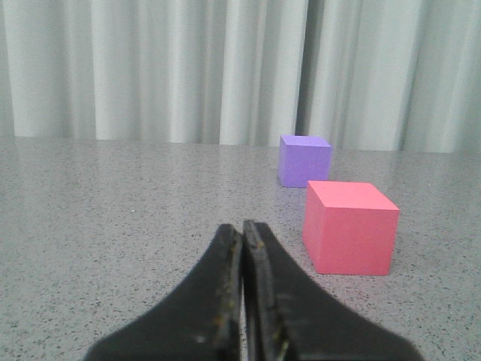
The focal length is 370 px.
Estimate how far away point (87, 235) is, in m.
0.349
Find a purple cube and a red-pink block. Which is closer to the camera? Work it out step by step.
Purple cube: at (304, 156), depth ~ 49.1 cm
Red-pink block: at (351, 218), depth ~ 29.3 cm
Depths: 29.3 < 49.1
Closer: red-pink block
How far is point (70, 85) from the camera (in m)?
0.726
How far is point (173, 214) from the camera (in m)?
0.401
